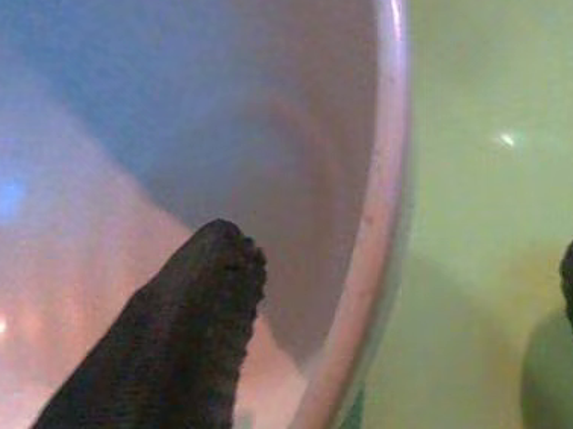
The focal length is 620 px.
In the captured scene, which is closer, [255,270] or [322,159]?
[255,270]

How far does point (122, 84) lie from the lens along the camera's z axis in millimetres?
165

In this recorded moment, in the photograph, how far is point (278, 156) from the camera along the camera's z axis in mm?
145

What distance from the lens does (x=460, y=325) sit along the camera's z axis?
121 millimetres

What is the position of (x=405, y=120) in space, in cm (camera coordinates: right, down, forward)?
(1.4, -1.1, 7.0)

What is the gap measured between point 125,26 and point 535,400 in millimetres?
129

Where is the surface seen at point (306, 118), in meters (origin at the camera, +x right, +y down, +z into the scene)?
(0.005, -0.021, 0.137)

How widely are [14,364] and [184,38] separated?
0.305ft

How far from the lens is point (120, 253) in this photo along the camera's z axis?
172mm

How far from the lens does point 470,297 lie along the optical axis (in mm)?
122

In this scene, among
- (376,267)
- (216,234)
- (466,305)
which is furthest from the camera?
(466,305)

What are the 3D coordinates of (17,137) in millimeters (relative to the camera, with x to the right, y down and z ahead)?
(-71, -21, 172)

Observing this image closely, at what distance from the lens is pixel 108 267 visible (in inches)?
6.76

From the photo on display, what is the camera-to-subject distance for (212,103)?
0.505 ft

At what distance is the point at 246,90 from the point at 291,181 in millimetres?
25

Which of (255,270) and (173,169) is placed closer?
(255,270)

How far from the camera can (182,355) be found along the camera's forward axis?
0.072 metres

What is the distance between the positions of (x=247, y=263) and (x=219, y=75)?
2.64 inches

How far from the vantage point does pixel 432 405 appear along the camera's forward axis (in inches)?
4.67

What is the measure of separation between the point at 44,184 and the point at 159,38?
0.173 feet

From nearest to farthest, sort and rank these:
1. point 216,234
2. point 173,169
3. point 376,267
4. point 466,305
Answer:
point 376,267
point 216,234
point 466,305
point 173,169

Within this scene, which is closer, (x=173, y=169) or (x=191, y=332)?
(x=191, y=332)

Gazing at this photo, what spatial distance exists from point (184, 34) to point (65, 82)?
0.037 meters
